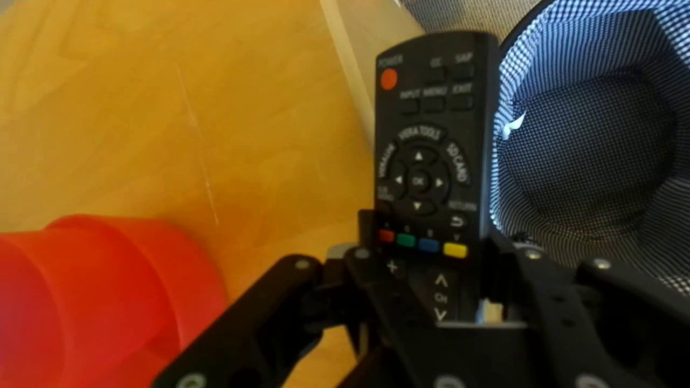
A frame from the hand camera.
the black remote range from camera (cm): 13.0
the black remote end-to-end length (cm): 7.5
the black remote measured width (cm): 4.2
